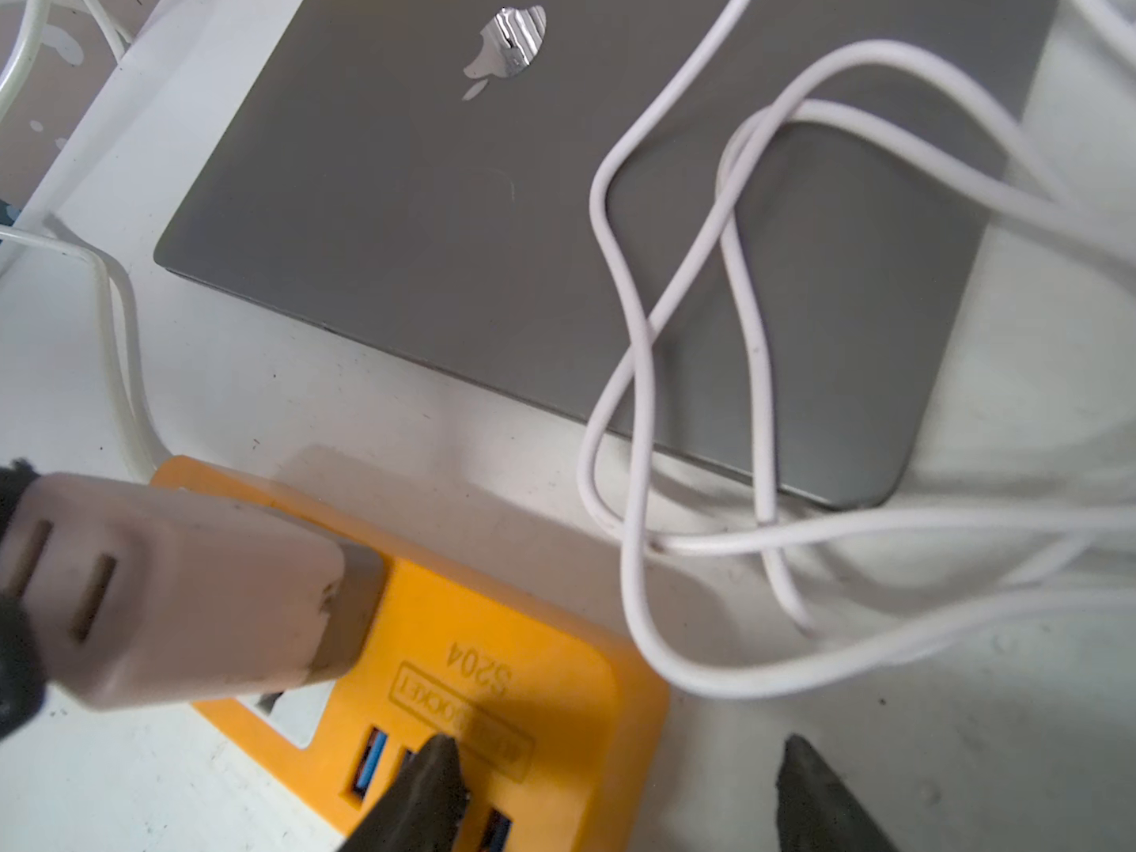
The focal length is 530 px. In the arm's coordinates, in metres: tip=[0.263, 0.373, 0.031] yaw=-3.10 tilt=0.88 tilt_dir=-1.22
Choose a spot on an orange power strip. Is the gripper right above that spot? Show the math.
Orange power strip: pixel (481, 667)
Spot straight below the gripper: (613, 764)
Offset right in the image ~ -0.022 m
Offset up in the image ~ 0.015 m
Image right, in the arm's axes = (cos(yaw), sin(yaw)) = (cos(-3.10), sin(-3.10)) = (-0.999, -0.042)
Image up, in the arm's axes = (-sin(yaw), cos(yaw)) = (0.042, -0.999)
Move = offset right * image right + offset up * image up = -0.022 * (-0.999, -0.042) + 0.015 * (0.042, -0.999) = (0.023, -0.014) m
Goal = tip + move = (0.263, 0.373) + (0.023, -0.014) = (0.286, 0.359) m
Length of the move = sqrt(0.023**2 + (-0.014)**2) = 0.027 m
Lined up (within 0.02 m)? 0.027 >= 0.02, so no
